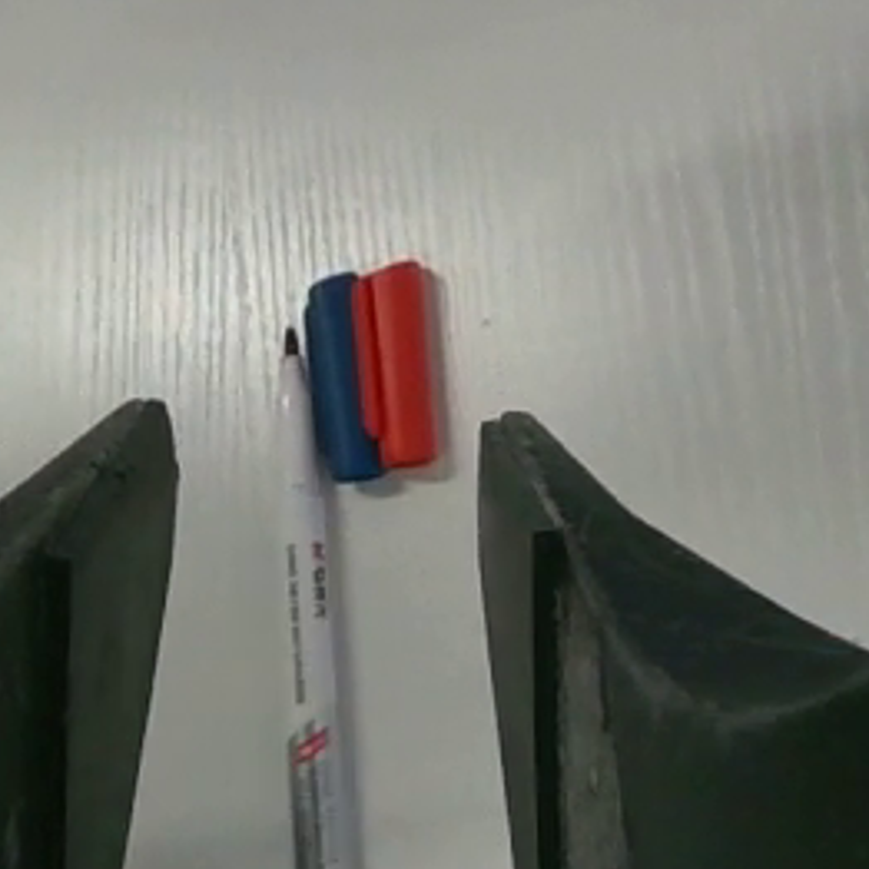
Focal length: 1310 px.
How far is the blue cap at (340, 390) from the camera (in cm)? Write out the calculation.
Actual size ≈ 4.1 cm
Endpoints: (325, 281), (353, 482)
Size in the image = √((353 - 325)² + (482 - 281)²) = 203 px
Distance from the camera = focal length · actual size / size in the image = 1310 · 4.1 / 203 = 26.5 cm
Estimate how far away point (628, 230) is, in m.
0.256
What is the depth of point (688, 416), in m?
0.244
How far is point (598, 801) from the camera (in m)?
0.065
